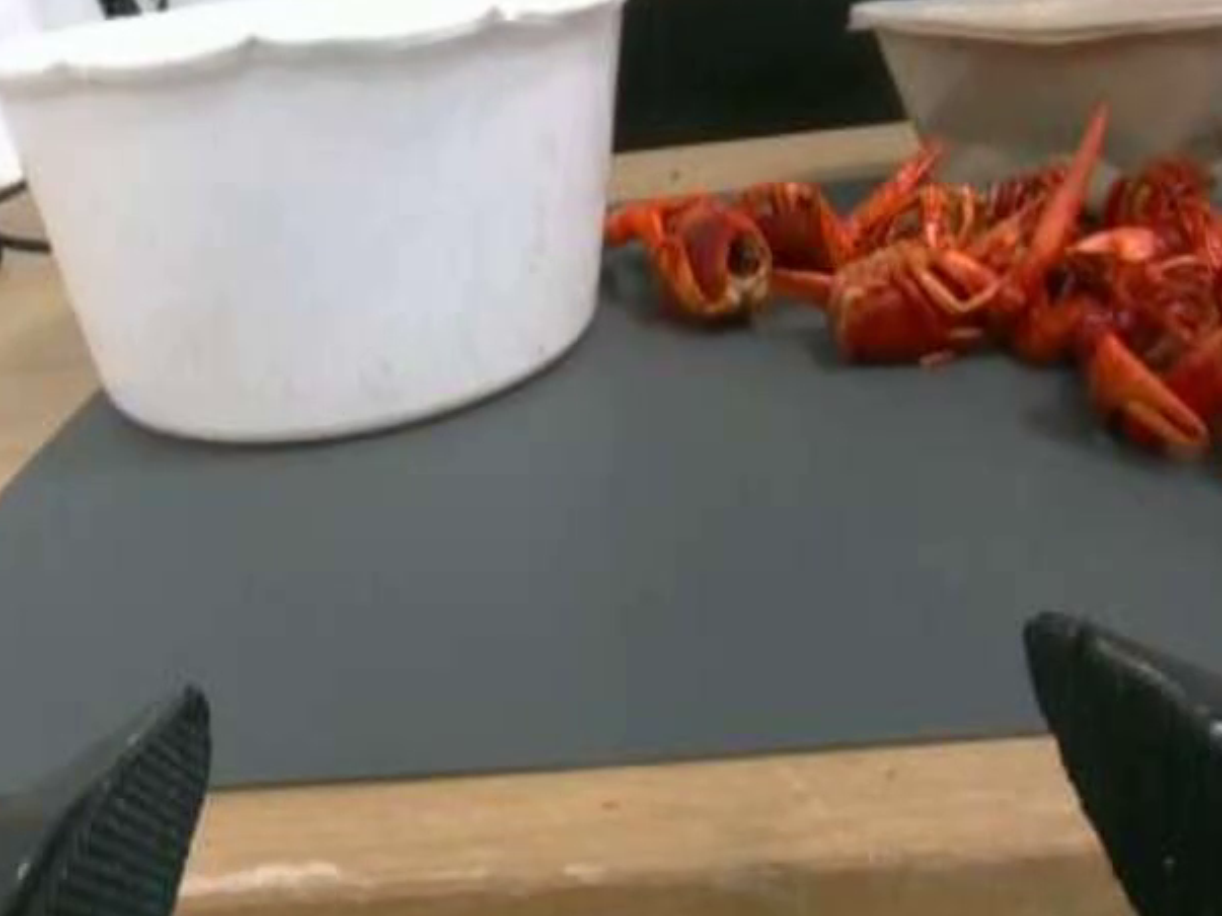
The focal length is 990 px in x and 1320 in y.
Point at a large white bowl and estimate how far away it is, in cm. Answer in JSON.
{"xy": [327, 201], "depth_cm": 27.0}
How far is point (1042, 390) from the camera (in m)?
0.29
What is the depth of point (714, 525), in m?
0.24
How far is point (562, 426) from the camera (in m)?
0.30
